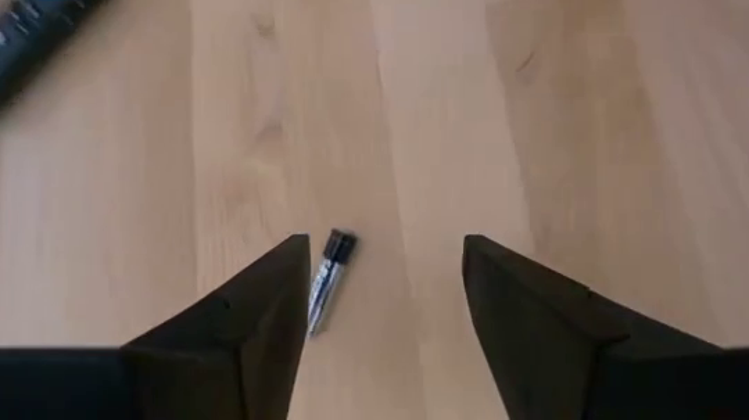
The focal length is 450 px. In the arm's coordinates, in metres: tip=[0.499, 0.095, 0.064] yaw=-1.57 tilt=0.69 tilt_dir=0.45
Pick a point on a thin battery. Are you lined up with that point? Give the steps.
Thin battery: at (341, 240)
Going straight down, the gripper lands at: (439, 268)
Error right in the image ≈ -0.036 m
Error up in the image ≈ 0.010 m
Image right, in the arm's axes = (cos(yaw), sin(yaw)) = (cos(-1.57), sin(-1.57)) = (0.001, -1.000)
Image up, in the arm's axes = (-sin(yaw), cos(yaw)) = (1.000, 0.001)
Move = error right · image right + error up · image up = -0.036 · (0.001, -1.000) + 0.010 · (1.000, 0.001) = (0.010, 0.036) m
New position = tip + move = (0.499, 0.095) + (0.010, 0.036) = (0.509, 0.131) m
Distance to move = √(0.010² + 0.036²) = 0.037 m
Lined up (within 0.02 m)? 0.037 ≥ 0.02, so no
